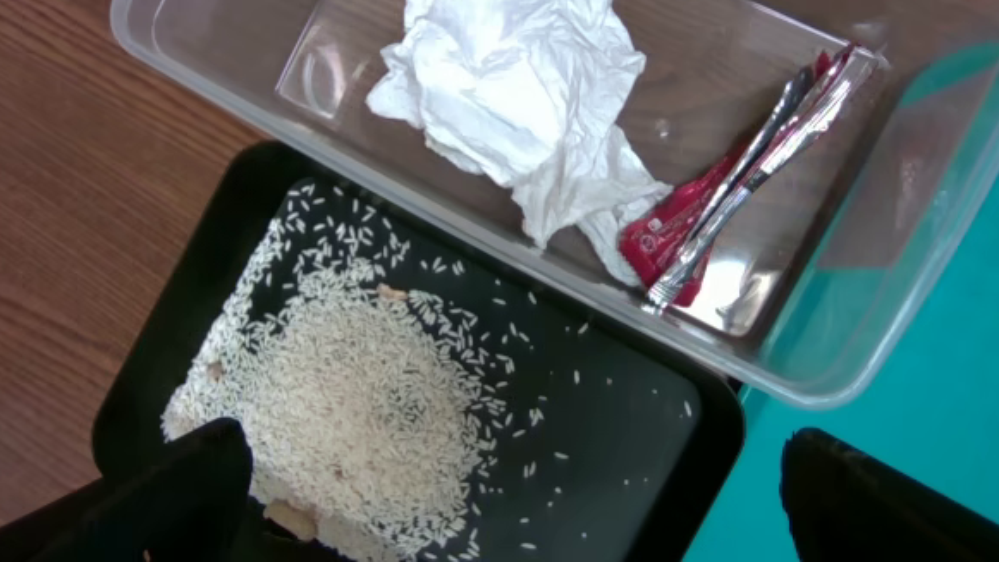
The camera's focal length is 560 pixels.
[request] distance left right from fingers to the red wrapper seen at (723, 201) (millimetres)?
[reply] 89 millimetres right.
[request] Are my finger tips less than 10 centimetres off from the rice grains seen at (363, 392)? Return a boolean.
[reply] False
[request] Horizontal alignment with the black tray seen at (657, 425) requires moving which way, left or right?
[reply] Right.
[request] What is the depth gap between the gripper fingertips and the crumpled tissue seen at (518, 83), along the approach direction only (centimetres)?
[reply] 20.3 centimetres.
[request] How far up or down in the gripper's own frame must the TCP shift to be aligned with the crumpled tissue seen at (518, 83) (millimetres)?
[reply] 29 millimetres up.
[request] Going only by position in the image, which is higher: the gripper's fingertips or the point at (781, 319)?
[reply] The point at (781, 319).
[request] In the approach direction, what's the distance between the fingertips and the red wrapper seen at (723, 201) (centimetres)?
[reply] 15.9 centimetres.
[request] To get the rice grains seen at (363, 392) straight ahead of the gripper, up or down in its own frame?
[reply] Down.
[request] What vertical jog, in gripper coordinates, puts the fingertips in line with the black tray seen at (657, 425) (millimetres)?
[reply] 127 millimetres down.
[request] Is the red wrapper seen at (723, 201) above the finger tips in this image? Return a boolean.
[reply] True.
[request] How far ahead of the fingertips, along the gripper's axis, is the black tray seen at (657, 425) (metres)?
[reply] 0.142 metres.
